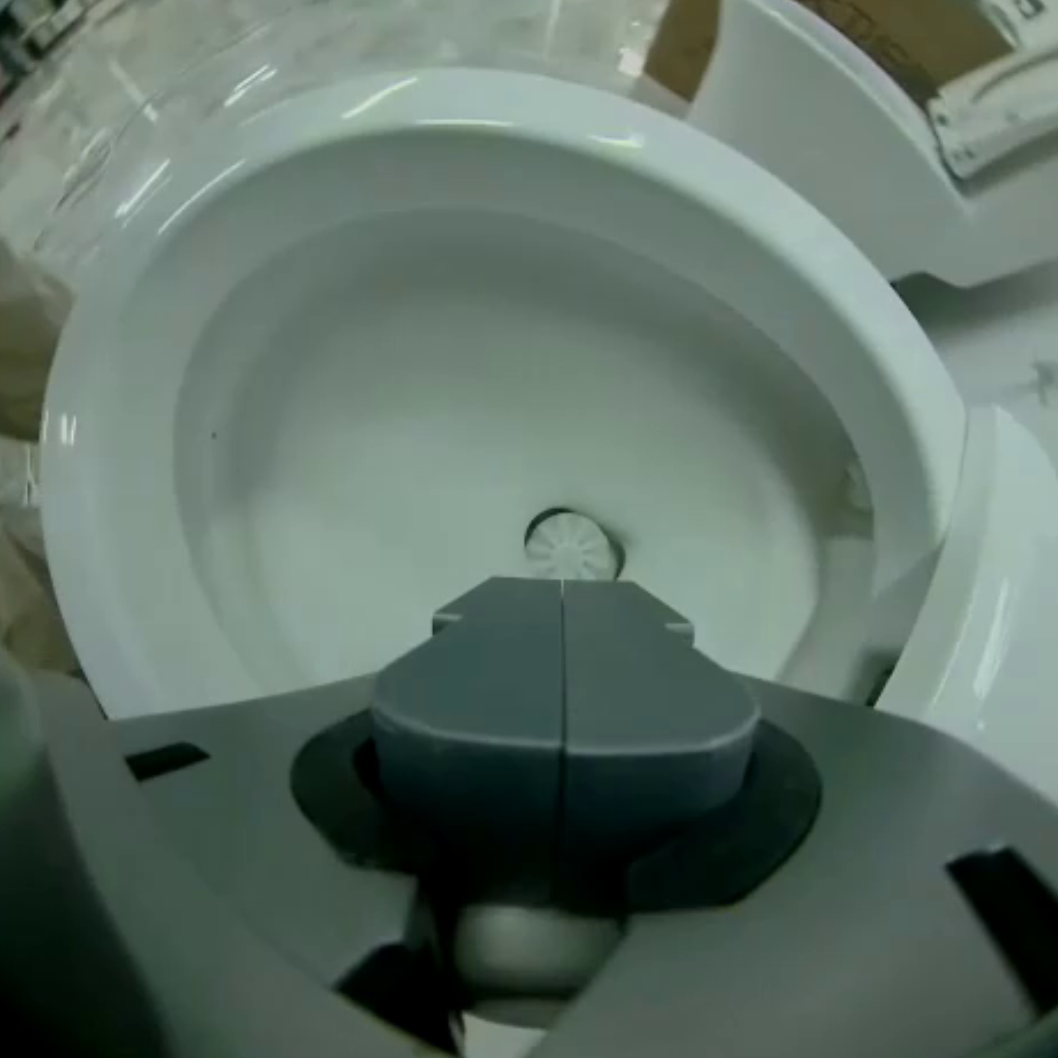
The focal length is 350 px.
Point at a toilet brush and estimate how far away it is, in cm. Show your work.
Position in the image: (564, 546)
Edges: (525, 541), (622, 547)
Span in pixels = sqrt((622 - 525)^2 + (547 - 541)^2) = 97 px
True span ≈ 9.2 cm
Depth = focal length * true span / span in pixels = 350 * 9.2 / 97 = 33.2 cm
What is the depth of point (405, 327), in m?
0.17
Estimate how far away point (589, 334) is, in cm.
19.1
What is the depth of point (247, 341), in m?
0.11
